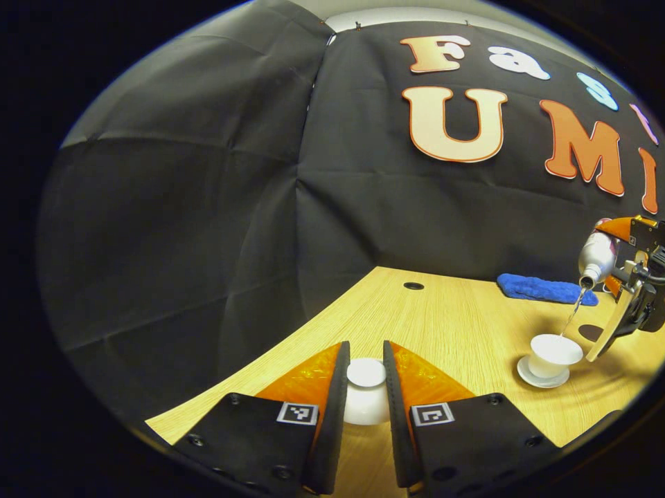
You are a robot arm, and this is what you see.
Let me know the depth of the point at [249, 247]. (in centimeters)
Maybe 54.3 cm.
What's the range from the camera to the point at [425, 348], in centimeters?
About 28.8 cm from the camera.
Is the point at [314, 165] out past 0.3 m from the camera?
yes
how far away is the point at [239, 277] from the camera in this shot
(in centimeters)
It's 51.7 cm away.
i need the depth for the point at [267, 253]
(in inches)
I'd estimate 24.1 in.
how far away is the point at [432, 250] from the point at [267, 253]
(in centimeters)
Roughly 51.4 cm in a straight line.
